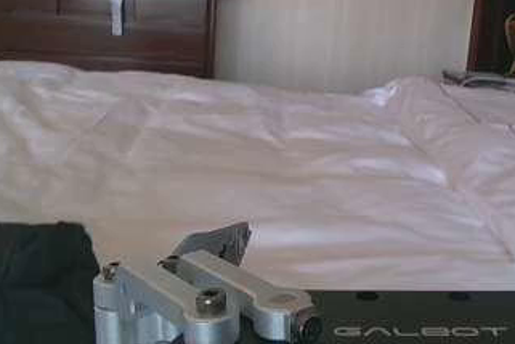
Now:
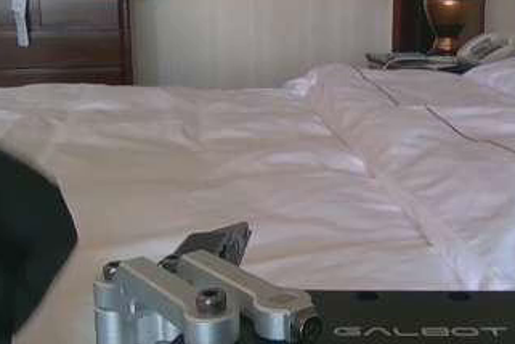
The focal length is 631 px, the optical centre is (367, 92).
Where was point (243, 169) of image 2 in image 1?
[327, 169]
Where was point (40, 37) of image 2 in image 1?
[133, 28]
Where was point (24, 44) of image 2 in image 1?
[118, 33]
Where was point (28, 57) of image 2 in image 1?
[121, 45]
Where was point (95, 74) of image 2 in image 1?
[179, 68]
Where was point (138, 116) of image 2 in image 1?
[226, 110]
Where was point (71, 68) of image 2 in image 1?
[158, 60]
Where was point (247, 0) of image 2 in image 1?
[328, 9]
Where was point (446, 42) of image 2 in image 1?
out of view
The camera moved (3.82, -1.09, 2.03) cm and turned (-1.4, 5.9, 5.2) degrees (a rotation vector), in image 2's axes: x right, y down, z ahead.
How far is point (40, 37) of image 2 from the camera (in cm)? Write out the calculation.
Match in image 1: (133, 28)
Lens distortion: small
Without the rotation = (133, 28) rotated by (1.4, -5.9, -5.2) degrees = (49, 35)
Parallax in x = 49 - 40 = 9 px, too small to triangulate
Depth ≈ 301.8 cm
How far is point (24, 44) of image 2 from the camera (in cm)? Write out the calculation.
Match in image 1: (118, 33)
Lens distortion: small
Without the rotation = (118, 33) rotated by (1.4, -5.9, -5.2) degrees = (33, 41)
Parallax in x = 33 - 24 = 9 px, too small to triangulate
Depth ≈ 298.1 cm
